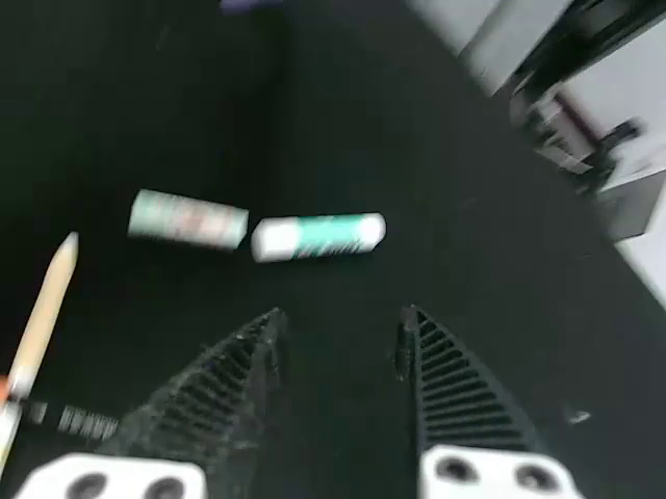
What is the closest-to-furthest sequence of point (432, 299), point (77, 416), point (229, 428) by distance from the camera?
point (229, 428)
point (77, 416)
point (432, 299)

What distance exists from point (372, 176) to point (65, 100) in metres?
0.19

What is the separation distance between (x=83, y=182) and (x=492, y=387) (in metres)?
0.24

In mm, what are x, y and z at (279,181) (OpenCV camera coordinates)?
(-30, -39, 298)

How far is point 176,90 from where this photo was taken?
0.28 meters

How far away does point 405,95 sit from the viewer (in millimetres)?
353

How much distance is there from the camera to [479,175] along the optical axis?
364 mm

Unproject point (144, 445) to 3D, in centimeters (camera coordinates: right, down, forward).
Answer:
(-3.2, 3.5, 8.2)

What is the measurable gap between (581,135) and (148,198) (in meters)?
1.36

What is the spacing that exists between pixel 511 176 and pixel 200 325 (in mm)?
265

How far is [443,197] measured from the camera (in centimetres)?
34.6

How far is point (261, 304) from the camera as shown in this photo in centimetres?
27.6

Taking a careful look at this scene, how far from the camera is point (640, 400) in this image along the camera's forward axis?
0.38 metres

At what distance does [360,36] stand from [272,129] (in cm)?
10.9

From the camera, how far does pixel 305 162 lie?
0.31m

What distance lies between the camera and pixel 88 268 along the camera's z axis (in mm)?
246

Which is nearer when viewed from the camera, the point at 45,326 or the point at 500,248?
the point at 45,326

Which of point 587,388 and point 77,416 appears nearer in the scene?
point 77,416

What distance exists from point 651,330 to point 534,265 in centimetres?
13.7

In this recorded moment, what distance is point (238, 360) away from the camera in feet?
0.34

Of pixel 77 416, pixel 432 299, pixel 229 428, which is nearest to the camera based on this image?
pixel 229 428

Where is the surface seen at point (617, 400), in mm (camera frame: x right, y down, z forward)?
(228, 124, 372)
